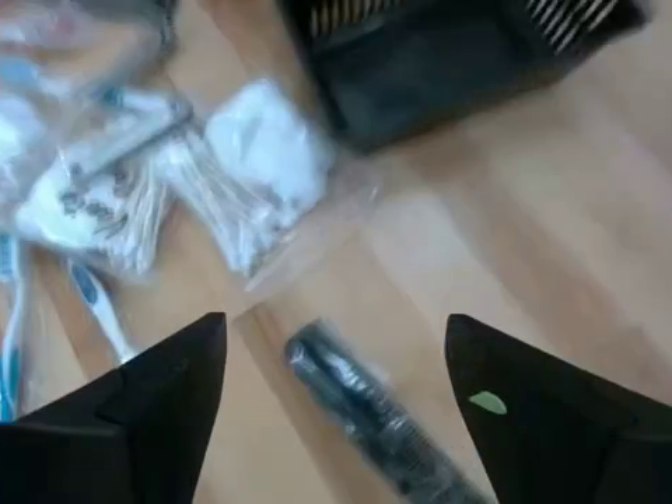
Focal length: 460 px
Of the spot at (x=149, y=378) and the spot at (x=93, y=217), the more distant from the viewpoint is the spot at (x=93, y=217).
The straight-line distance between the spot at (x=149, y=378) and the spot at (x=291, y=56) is 26.6 cm.
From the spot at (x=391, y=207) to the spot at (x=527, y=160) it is 7.9 cm.
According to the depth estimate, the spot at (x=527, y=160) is 26.4 cm from the camera.
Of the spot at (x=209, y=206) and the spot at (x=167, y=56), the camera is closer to the spot at (x=209, y=206).
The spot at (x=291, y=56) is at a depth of 29.1 cm.
